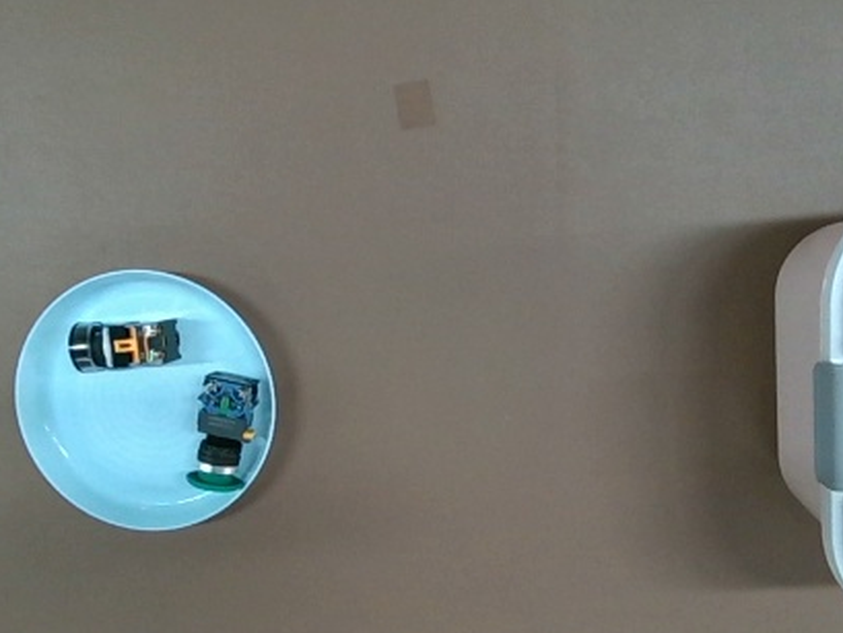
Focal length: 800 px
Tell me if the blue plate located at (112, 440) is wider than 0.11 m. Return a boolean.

true

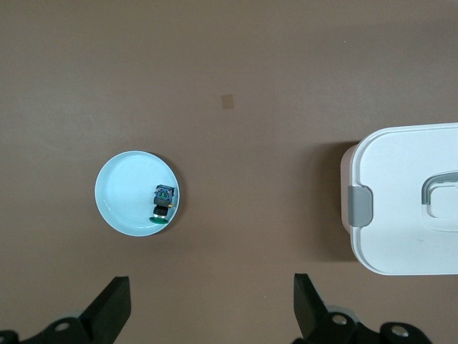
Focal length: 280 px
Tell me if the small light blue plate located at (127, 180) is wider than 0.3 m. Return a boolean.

false

